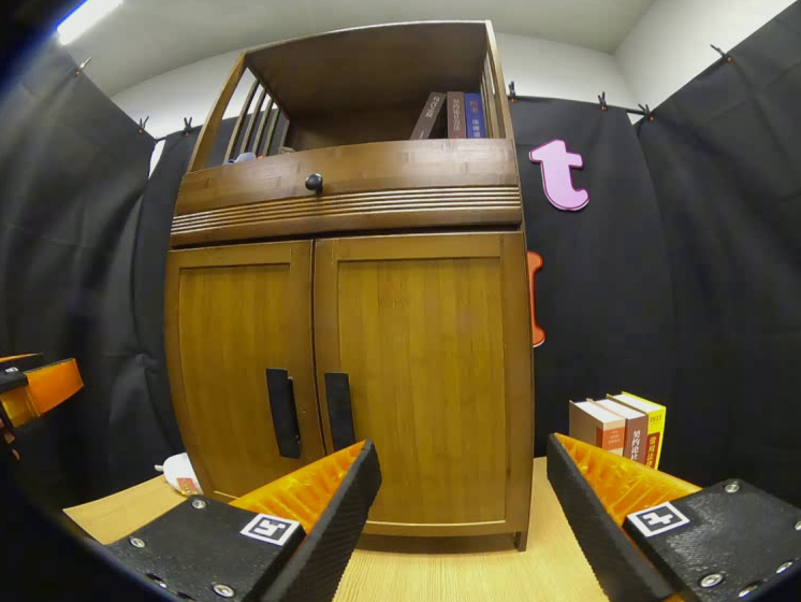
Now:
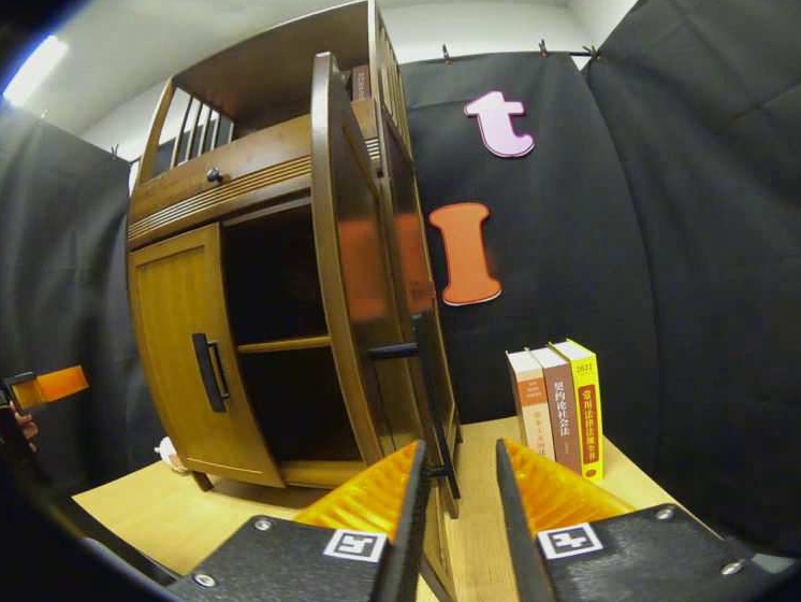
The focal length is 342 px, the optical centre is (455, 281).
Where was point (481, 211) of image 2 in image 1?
[536, 260]
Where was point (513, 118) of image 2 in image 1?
[572, 171]
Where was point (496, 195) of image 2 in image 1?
[549, 245]
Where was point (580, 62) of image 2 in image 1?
[633, 121]
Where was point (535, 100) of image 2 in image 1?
[592, 154]
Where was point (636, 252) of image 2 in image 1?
[666, 312]
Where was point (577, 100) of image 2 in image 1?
[630, 160]
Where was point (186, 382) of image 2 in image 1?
[235, 414]
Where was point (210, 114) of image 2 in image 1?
[271, 106]
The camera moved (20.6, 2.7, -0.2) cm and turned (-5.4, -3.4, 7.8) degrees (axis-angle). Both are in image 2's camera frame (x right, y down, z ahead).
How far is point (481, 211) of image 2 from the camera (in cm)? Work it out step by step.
In image 1: (536, 260)
Lens distortion: too large to triangulate
Estimated depth ≈ 96.0 cm
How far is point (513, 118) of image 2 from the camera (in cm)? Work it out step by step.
In image 1: (572, 171)
Lens distortion: too large to triangulate
Estimated depth ≈ 99.8 cm
